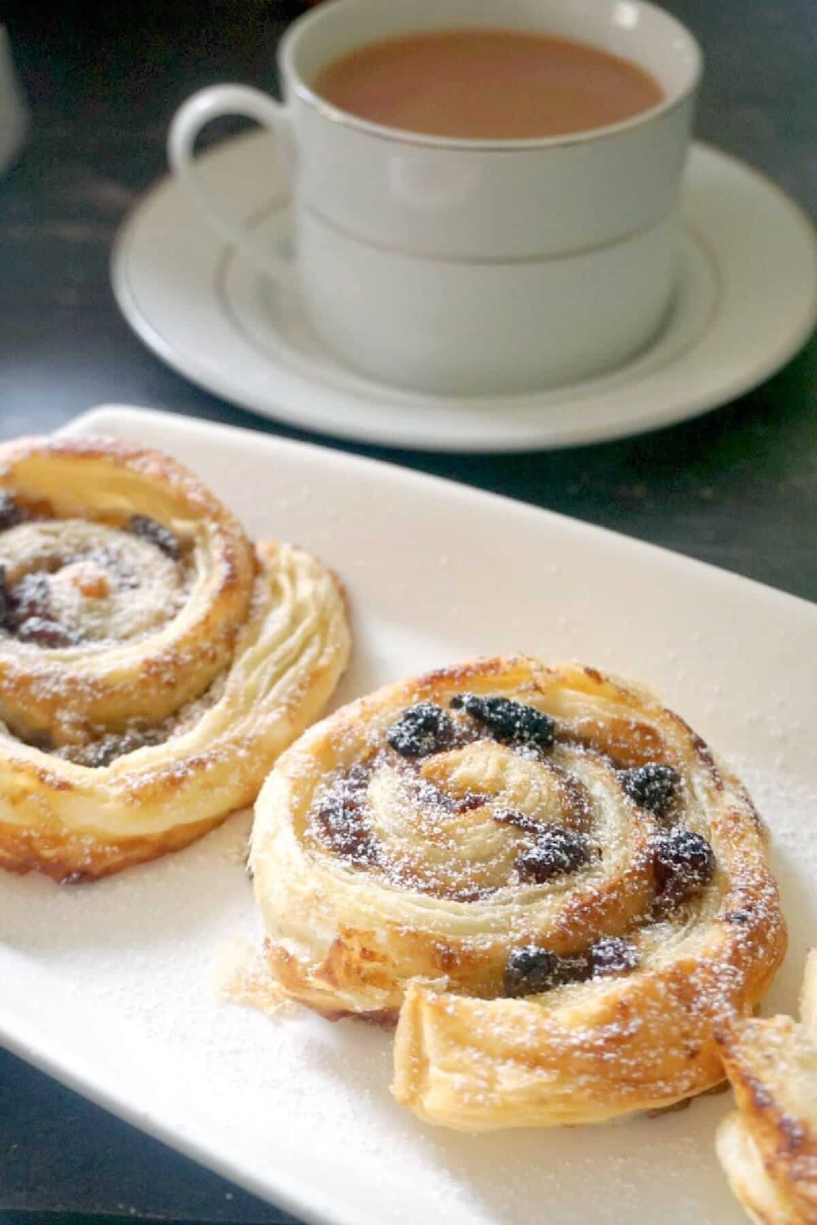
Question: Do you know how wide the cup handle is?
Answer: approx. 25 millimetres

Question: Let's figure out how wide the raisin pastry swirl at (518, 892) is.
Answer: approx. 78 millimetres

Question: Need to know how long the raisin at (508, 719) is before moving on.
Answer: approx. 17 millimetres

